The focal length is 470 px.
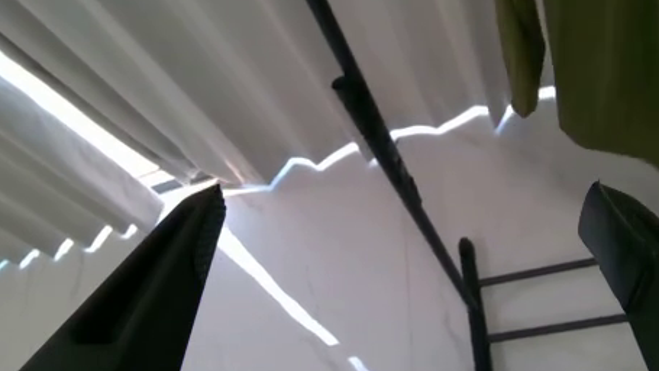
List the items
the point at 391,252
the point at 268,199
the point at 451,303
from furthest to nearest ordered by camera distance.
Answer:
the point at 268,199, the point at 391,252, the point at 451,303

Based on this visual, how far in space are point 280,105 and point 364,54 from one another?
30.5cm

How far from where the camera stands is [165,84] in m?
1.41

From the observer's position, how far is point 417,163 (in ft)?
4.83

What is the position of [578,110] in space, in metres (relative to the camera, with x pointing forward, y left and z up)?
(0.699, -0.383, 0.115)

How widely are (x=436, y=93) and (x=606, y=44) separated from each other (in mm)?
846

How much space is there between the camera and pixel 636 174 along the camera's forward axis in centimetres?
111.7

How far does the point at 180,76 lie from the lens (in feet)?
4.54

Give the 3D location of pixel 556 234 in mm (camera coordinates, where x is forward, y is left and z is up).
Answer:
(1130, -570, -121)

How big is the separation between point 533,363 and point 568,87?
0.62m

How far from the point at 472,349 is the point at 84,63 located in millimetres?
1304

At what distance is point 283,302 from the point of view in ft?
4.54

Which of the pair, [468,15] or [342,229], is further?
[342,229]

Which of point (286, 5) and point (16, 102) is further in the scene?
point (16, 102)

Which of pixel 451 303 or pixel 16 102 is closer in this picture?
pixel 451 303

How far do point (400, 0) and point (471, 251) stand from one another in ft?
2.19

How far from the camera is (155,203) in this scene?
1.85 meters

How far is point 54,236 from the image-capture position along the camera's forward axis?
1.97m

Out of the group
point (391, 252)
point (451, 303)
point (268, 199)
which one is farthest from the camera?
point (268, 199)

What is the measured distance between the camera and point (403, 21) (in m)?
1.25

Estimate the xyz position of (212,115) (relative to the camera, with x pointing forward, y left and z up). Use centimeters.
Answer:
(148.6, 35.6, 21.3)

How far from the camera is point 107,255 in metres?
1.87

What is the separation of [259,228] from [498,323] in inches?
33.34
